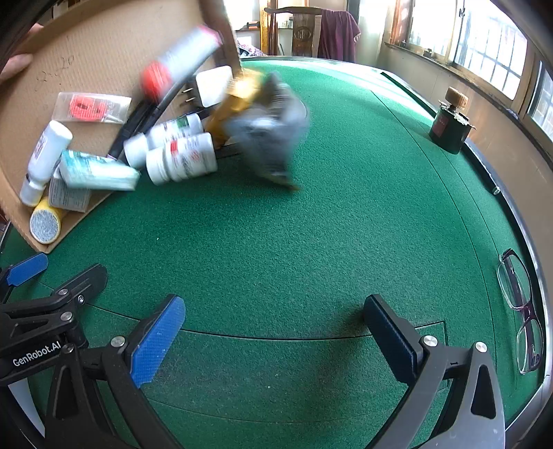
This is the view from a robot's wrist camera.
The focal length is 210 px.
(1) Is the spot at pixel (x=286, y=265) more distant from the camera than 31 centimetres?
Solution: Nope.
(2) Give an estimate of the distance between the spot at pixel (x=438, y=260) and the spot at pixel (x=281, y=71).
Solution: The spot at pixel (x=438, y=260) and the spot at pixel (x=281, y=71) sit about 46.3 centimetres from each other.
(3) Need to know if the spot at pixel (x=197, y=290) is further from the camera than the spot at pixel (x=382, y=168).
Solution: Nope.
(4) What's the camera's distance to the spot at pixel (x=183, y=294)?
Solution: From the viewpoint of this photo, the spot at pixel (x=183, y=294) is 11.7 centimetres away.
